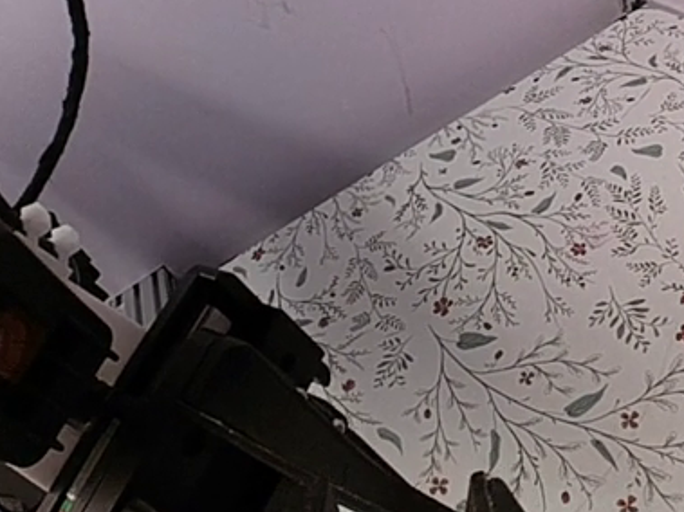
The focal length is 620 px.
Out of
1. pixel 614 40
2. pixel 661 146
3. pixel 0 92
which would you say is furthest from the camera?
pixel 614 40

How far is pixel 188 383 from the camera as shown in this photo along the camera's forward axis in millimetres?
138

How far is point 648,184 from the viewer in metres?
0.503

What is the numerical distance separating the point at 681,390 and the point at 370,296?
290 mm

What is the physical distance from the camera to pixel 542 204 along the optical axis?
54.9cm

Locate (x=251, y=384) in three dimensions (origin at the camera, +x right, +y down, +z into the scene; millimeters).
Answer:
(-20, 29, 135)

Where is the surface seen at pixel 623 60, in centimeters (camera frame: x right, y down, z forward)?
(32.7, -22.4, 63.7)

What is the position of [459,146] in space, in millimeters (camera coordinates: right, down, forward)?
(130, -120, 665)

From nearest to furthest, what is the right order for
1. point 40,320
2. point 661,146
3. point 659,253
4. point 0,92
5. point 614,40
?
point 40,320
point 659,253
point 661,146
point 0,92
point 614,40

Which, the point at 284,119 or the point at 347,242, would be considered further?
the point at 284,119

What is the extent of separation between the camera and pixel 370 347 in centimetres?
53.1

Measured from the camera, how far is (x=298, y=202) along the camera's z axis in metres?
0.772

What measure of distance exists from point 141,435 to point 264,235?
2.136 ft

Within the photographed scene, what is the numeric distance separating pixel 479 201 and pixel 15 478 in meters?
0.591

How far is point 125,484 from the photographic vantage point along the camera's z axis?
0.129 metres

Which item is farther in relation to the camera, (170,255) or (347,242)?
(170,255)

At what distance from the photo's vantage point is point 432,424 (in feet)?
1.482

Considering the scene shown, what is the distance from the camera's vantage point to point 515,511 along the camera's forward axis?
8.0 cm

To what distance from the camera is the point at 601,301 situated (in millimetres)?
451

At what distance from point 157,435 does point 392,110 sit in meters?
0.656

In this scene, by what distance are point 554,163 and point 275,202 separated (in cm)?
34.6

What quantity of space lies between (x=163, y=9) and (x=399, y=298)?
1.250 feet

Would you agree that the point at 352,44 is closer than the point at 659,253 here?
No
